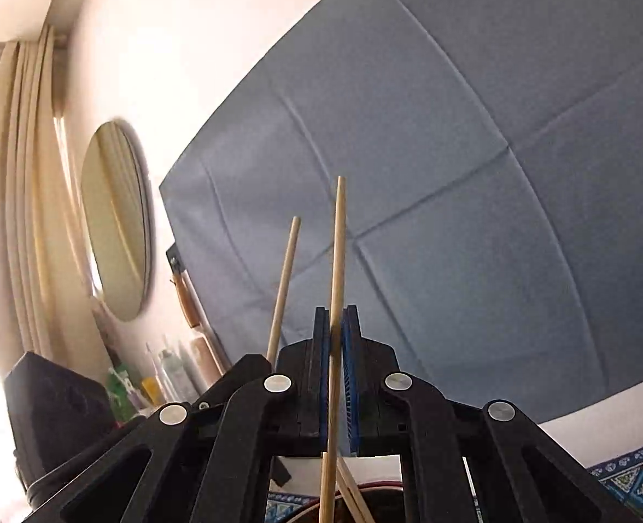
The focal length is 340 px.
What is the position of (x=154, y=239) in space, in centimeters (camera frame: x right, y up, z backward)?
(-38.5, 4.4, -70.8)

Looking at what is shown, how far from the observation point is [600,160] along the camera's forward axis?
0.739 feet

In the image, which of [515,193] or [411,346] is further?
[411,346]

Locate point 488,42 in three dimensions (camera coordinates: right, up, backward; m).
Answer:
(0.173, 0.222, -0.261)

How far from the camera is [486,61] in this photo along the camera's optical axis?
0.268 meters

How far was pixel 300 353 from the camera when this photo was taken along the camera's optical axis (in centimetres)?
9.9

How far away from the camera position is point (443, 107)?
0.309 m

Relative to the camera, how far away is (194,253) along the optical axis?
2.015 feet

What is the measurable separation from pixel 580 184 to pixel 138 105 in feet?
2.878

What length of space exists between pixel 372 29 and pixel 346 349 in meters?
0.381

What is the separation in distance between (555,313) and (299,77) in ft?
1.385

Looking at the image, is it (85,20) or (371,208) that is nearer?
(371,208)

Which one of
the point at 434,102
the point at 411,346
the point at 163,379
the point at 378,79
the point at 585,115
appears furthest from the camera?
the point at 163,379

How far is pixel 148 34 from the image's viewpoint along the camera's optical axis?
0.609 meters

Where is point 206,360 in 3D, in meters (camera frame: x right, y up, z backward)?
(-0.230, -0.201, -0.630)

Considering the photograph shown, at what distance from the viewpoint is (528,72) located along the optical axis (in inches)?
9.68

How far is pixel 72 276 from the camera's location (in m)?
0.985

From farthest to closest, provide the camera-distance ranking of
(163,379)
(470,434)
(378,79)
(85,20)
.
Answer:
(85,20) > (163,379) > (378,79) > (470,434)

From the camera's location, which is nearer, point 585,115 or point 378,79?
point 585,115

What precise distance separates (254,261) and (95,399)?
0.353 metres

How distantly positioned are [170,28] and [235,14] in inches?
9.33

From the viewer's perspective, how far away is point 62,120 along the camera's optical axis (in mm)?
1174

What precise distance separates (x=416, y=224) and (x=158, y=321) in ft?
2.258
